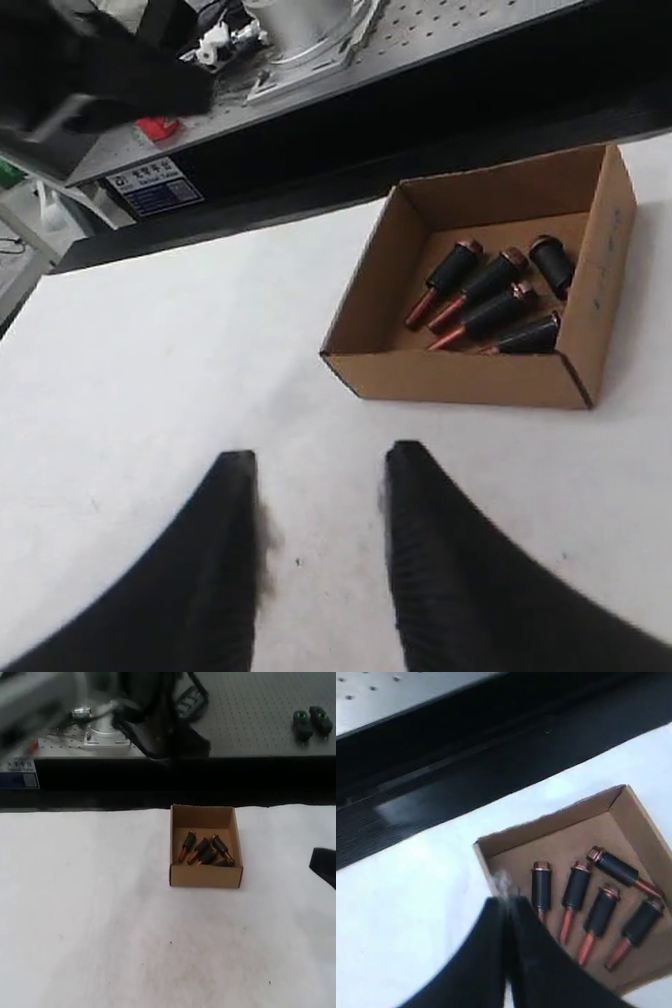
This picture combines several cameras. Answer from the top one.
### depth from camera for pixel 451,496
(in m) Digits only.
0.102

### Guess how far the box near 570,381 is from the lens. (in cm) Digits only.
33.8

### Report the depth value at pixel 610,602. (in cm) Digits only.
30.8

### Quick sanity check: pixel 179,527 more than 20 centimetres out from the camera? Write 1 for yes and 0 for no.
0

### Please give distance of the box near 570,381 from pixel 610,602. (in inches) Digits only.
3.8

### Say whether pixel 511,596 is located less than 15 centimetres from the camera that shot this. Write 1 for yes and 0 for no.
1

